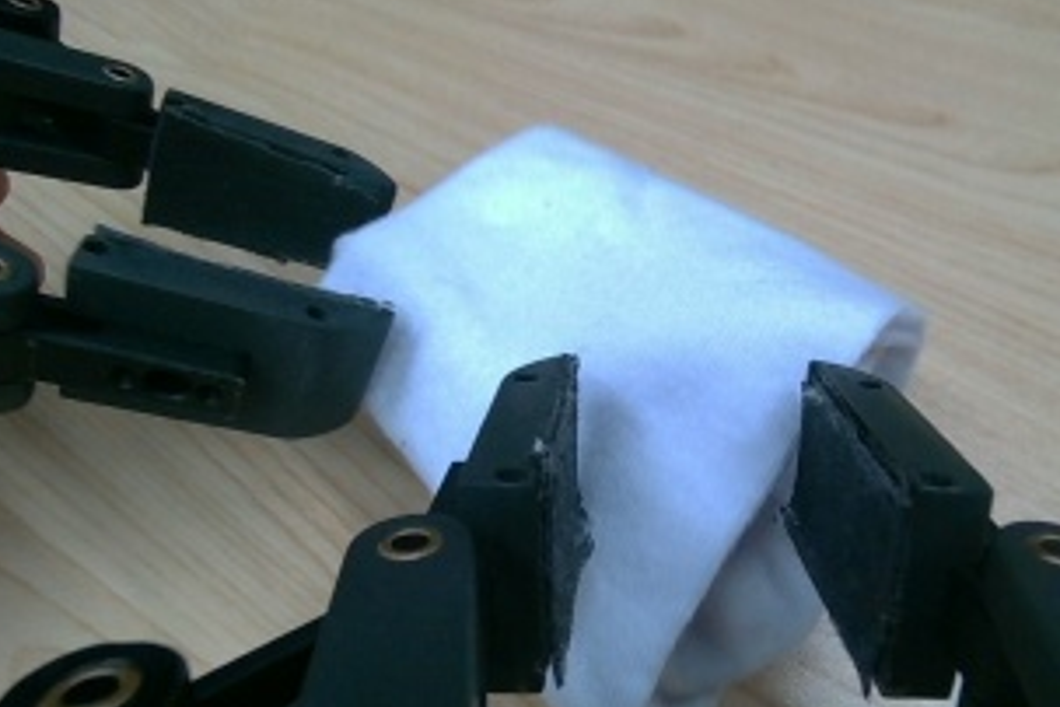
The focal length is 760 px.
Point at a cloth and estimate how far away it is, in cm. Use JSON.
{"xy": [554, 253], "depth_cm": 10.9}
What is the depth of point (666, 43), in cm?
22.9
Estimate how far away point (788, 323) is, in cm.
9.3
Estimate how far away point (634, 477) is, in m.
0.091
